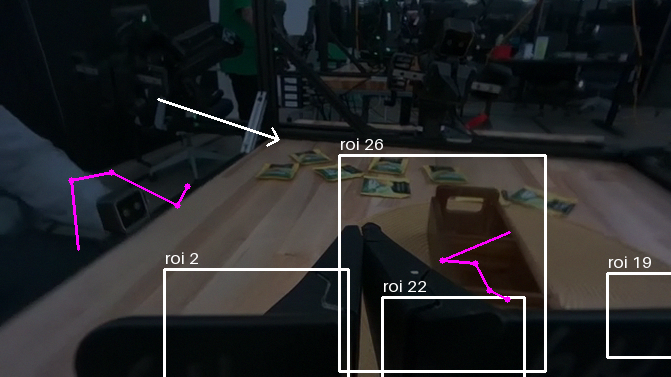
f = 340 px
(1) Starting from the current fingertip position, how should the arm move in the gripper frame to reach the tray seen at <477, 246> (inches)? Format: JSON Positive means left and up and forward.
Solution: {"left_in": -5, "up_in": -4, "forward_in": 8}
